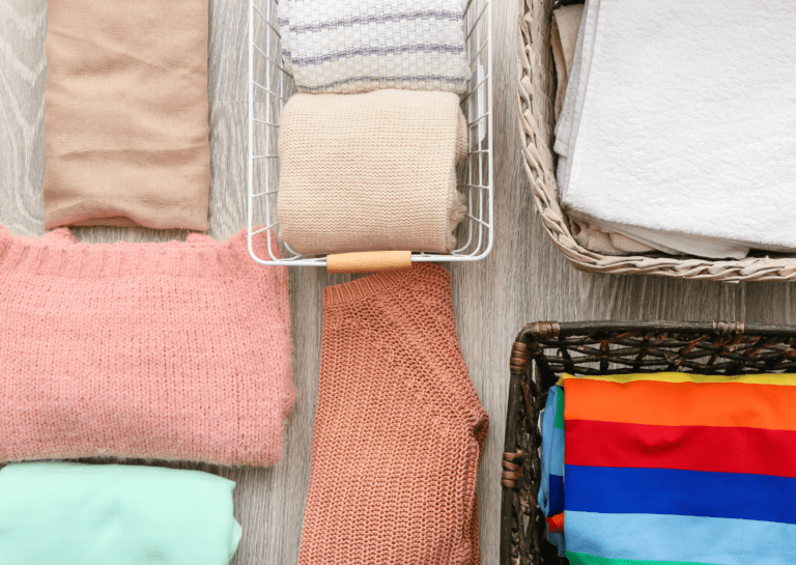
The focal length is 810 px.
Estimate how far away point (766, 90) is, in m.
0.90
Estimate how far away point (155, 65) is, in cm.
101.3
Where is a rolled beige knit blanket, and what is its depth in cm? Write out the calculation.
Location: (370, 172)
Opposite edges: (279, 187), (465, 153)
Apparent size = √((465 - 279)² + (187 - 153)²) = 189 px
Real size ≈ 21.3 cm
Distance from the camera = focal length · real size / apparent size = 810 · 21.3 / 189 = 91.3 cm
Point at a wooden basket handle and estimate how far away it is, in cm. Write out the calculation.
Location: (368, 261)
Opposite edges: (327, 264), (410, 258)
Apparent size = √((410 - 327)² + (264 - 258)²) = 83 px
Real size ≈ 9.5 cm
Distance from the camera = focal length · real size / apparent size = 810 · 9.5 / 83 = 92.7 cm
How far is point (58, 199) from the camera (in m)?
1.03
